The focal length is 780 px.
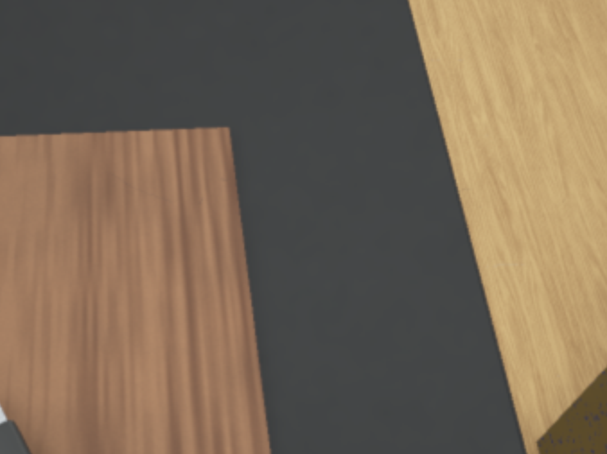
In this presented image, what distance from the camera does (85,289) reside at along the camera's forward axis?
0.211 m

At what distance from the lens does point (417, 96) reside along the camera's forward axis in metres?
0.269

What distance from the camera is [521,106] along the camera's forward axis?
1216 millimetres

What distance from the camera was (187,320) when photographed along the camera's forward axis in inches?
8.18

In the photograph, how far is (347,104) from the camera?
26.4 cm

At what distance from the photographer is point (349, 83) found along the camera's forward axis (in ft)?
0.886

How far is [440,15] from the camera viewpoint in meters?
1.329

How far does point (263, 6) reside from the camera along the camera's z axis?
29.0cm

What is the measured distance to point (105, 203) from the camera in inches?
9.00
